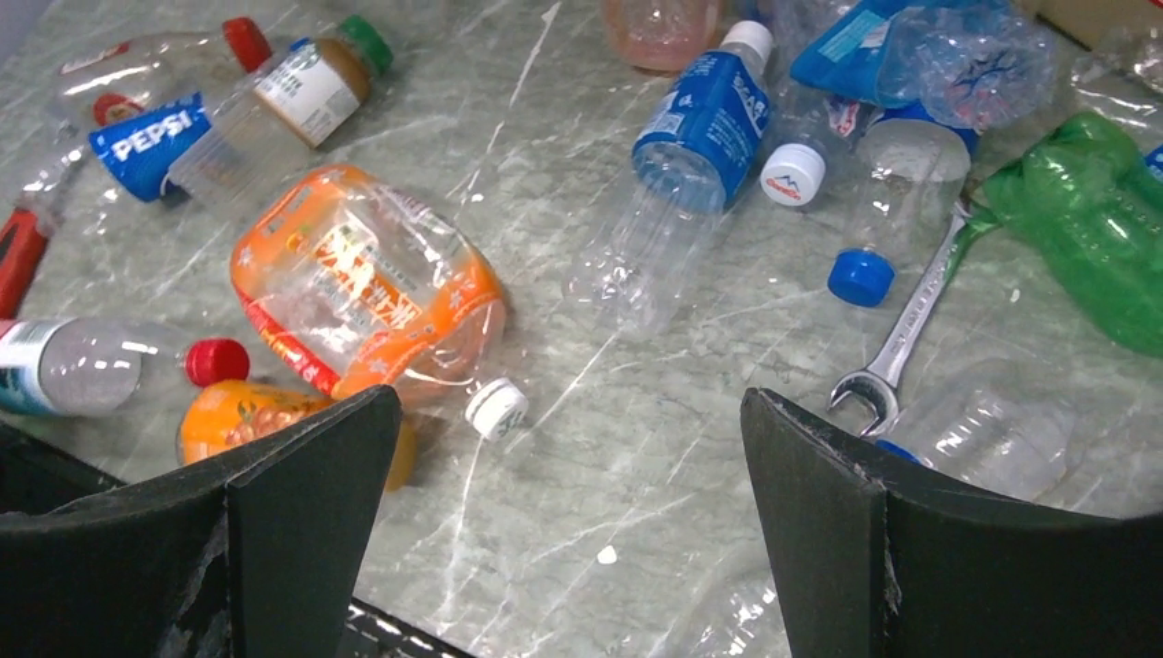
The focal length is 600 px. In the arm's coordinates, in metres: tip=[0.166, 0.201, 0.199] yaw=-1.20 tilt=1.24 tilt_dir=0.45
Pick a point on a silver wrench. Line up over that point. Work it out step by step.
Silver wrench: at (898, 348)
Going straight down, the gripper lands at: (654, 481)
Error right in the picture ~ 0.136 m
Error up in the picture ~ 0.067 m
Picture right, in the arm's axes = (cos(yaw), sin(yaw)) = (cos(-1.20), sin(-1.20)) = (0.362, -0.932)
Picture up, in the arm's axes = (-sin(yaw), cos(yaw)) = (0.932, 0.362)
Move = error right * picture right + error up * picture up = 0.136 * (0.362, -0.932) + 0.067 * (0.932, 0.362) = (0.112, -0.102) m
Goal = tip + move = (0.166, 0.201) + (0.112, -0.102) = (0.278, 0.099) m
Distance to move = sqrt(0.112**2 + (-0.102)**2) = 0.151 m
Lined up already (within 0.02 m)? 0.151 >= 0.02, so no
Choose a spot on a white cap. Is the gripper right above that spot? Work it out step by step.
White cap: at (497, 409)
Going straight down, the gripper lands at: (654, 481)
Error right in the picture ~ -0.073 m
Error up in the picture ~ 0.031 m
Picture right, in the arm's axes = (cos(yaw), sin(yaw)) = (cos(-1.20), sin(-1.20)) = (0.362, -0.932)
Picture up, in the arm's axes = (-sin(yaw), cos(yaw)) = (0.932, 0.362)
Move = error right * picture right + error up * picture up = -0.073 * (0.362, -0.932) + 0.031 * (0.932, 0.362) = (0.002, 0.079) m
Goal = tip + move = (0.166, 0.201) + (0.002, 0.079) = (0.168, 0.280) m
Distance to move = sqrt(0.002**2 + 0.079**2) = 0.079 m
Lined up (within 0.02 m)? 0.079 >= 0.02, so no
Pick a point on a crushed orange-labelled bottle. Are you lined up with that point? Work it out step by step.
Crushed orange-labelled bottle: at (364, 283)
Going straight down, the gripper lands at: (654, 481)
Error right in the picture ~ -0.158 m
Error up in the picture ~ 0.107 m
Picture right, in the arm's axes = (cos(yaw), sin(yaw)) = (cos(-1.20), sin(-1.20)) = (0.362, -0.932)
Picture up, in the arm's axes = (-sin(yaw), cos(yaw)) = (0.932, 0.362)
Move = error right * picture right + error up * picture up = -0.158 * (0.362, -0.932) + 0.107 * (0.932, 0.362) = (0.043, 0.186) m
Goal = tip + move = (0.166, 0.201) + (0.043, 0.186) = (0.209, 0.387) m
Distance to move = sqrt(0.043**2 + 0.186**2) = 0.191 m
Lined up (within 0.02 m)? 0.191 >= 0.02, so no
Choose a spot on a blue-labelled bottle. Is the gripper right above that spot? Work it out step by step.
Blue-labelled bottle: at (700, 136)
Going straight down, the gripper lands at: (654, 481)
Error right in the picture ~ 0.037 m
Error up in the picture ~ 0.173 m
Picture right, in the arm's axes = (cos(yaw), sin(yaw)) = (cos(-1.20), sin(-1.20)) = (0.362, -0.932)
Picture up, in the arm's axes = (-sin(yaw), cos(yaw)) = (0.932, 0.362)
Move = error right * picture right + error up * picture up = 0.037 * (0.362, -0.932) + 0.173 * (0.932, 0.362) = (0.175, 0.028) m
Goal = tip + move = (0.166, 0.201) + (0.175, 0.028) = (0.341, 0.229) m
Distance to move = sqrt(0.175**2 + 0.028**2) = 0.177 m
Lined up (within 0.02 m)? 0.177 >= 0.02, so no
